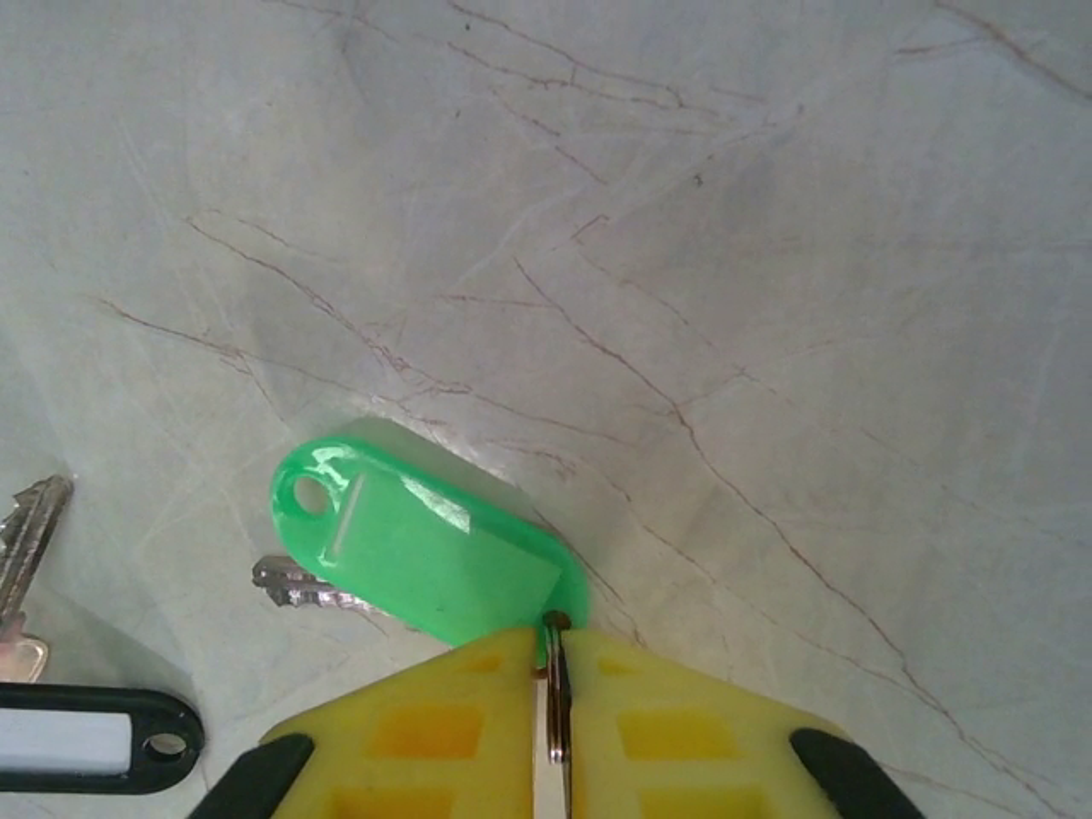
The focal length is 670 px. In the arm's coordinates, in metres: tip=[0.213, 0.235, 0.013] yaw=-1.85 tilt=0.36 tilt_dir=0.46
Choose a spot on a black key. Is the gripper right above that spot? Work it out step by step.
Black key: pixel (86, 739)
Where the gripper would land: (556, 646)
Gap right in the picture: about -0.084 m
Gap up in the picture: about -0.026 m
Picture right, in the arm's axes = (cos(yaw), sin(yaw)) = (cos(-1.85), sin(-1.85)) = (-0.276, -0.961)
Picture up, in the arm's axes = (-sin(yaw), cos(yaw)) = (0.961, -0.276)
Move = gap right * picture right + gap up * picture up = -0.084 * (-0.276, -0.961) + (-0.026) * (0.961, -0.276) = (-0.002, 0.088) m
Target = tip + move = (0.213, 0.235) + (-0.002, 0.088) = (0.211, 0.323) m
Distance to move = sqrt((-0.002)^2 + 0.088^2) = 0.088 m
Lined up (within 0.02 m)? 0.088 >= 0.02, so no
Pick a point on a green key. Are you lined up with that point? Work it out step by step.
Green key: pixel (429, 553)
Where the gripper would land: (556, 646)
Gap right in the picture: about -0.017 m
Gap up in the picture: about 0.014 m
Picture right, in the arm's axes = (cos(yaw), sin(yaw)) = (cos(-1.85), sin(-1.85)) = (-0.276, -0.961)
Picture up, in the arm's axes = (-sin(yaw), cos(yaw)) = (0.961, -0.276)
Move = gap right * picture right + gap up * picture up = -0.017 * (-0.276, -0.961) + 0.014 * (0.961, -0.276) = (0.018, 0.012) m
Target = tip + move = (0.213, 0.235) + (0.018, 0.012) = (0.231, 0.247) m
Distance to move = sqrt(0.018^2 + 0.012^2) = 0.022 m
Lined up (within 0.02 m)? 0.022 >= 0.02, so no
